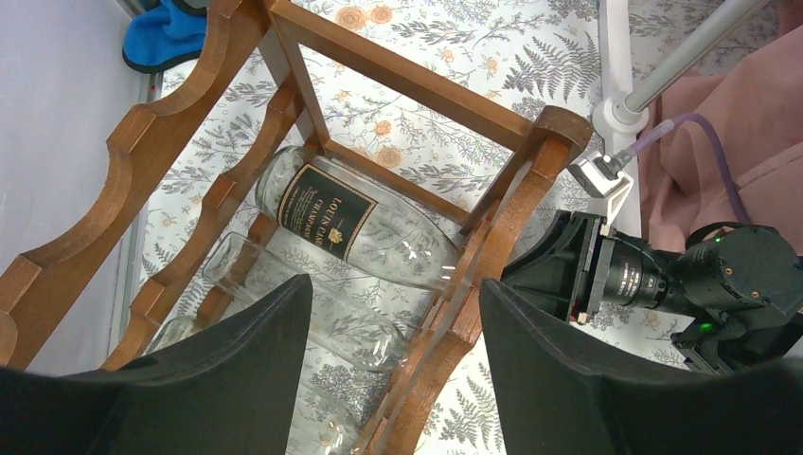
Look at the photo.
Which way must the black label at (x=325, y=209) move, left or right in the image, to line up with the gripper? Answer: Right
right or left: the wine rack at (x=272, y=26) position relative to gripper in the photo? Answer: Left
To get to the wine rack at (x=272, y=26), what vertical direction in the photo does the black label at (x=325, y=209) need to move in? Answer: Up
